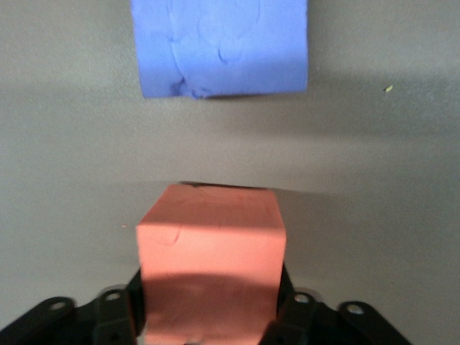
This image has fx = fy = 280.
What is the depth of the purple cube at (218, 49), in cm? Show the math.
Actual size: about 6.0 cm
Edge pixels: (136, 49), (307, 49)
Size in the image = 307 - 136 = 171 px
Distance from the camera = focal length * actual size / size in the image = 280 * 6.0 / 171 = 9.8 cm
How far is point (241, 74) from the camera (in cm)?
9.9
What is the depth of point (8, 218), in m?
0.20
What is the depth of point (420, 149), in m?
0.15
